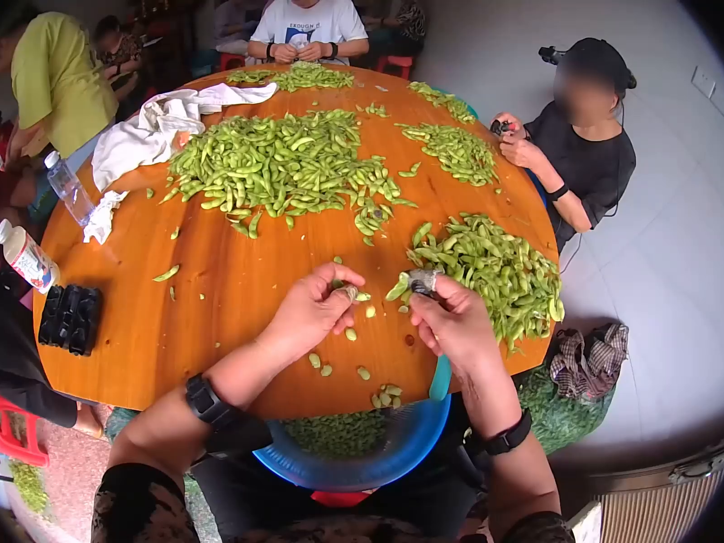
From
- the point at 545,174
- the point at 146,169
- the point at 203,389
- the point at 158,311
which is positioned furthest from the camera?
the point at 545,174

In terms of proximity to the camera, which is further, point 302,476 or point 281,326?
point 302,476

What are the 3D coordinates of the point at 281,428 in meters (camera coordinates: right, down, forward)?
(-0.170, 0.337, 0.512)

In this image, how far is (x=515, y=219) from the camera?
530mm

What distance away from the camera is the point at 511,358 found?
0.36 metres

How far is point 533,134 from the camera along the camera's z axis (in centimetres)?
76.6

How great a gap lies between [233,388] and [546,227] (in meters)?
0.67

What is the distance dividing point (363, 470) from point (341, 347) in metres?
0.31

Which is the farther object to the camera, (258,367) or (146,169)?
(146,169)

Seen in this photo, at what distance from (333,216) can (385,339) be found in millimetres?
213

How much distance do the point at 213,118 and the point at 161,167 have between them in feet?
0.67

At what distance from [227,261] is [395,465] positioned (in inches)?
18.25

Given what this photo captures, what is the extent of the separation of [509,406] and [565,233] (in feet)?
2.72

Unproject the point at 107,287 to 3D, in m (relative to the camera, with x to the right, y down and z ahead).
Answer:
(-0.412, 0.027, 0.309)

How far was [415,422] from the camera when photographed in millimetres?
523

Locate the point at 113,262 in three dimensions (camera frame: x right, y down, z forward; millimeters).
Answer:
(-419, -15, 330)

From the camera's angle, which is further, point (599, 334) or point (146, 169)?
point (599, 334)

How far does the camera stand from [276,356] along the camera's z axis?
25.6cm

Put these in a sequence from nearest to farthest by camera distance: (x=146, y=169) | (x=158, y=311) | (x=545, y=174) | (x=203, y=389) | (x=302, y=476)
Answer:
1. (x=203, y=389)
2. (x=158, y=311)
3. (x=302, y=476)
4. (x=146, y=169)
5. (x=545, y=174)

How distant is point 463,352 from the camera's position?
242mm

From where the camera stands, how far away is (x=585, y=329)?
33.21 inches

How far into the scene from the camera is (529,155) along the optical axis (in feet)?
1.93

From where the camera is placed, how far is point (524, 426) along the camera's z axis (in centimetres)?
22.7
